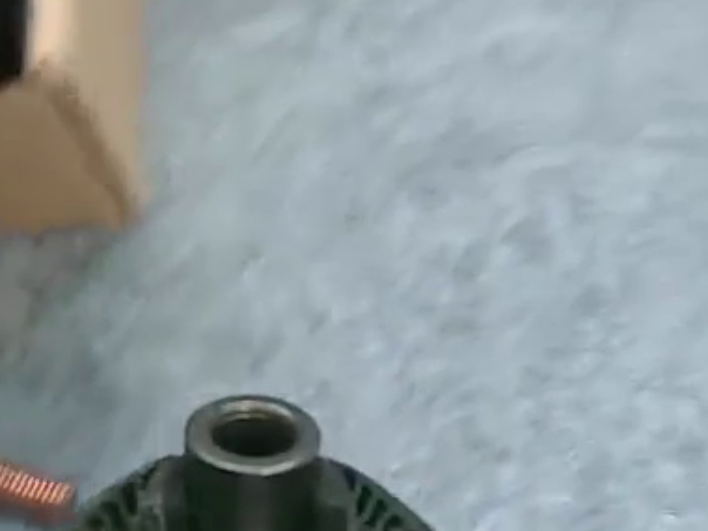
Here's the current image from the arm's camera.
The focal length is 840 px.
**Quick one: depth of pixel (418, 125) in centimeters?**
21.7 cm

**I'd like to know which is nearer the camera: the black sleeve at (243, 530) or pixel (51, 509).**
The black sleeve at (243, 530)

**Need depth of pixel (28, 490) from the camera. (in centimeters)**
18.4 cm

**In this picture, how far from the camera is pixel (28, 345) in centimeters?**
20.0 cm

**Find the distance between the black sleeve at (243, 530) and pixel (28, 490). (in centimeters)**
9.3 cm

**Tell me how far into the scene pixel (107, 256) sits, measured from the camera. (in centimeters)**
20.7 cm

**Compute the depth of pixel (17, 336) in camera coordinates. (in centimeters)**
20.0 cm

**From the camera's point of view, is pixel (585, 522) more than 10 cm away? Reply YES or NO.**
YES

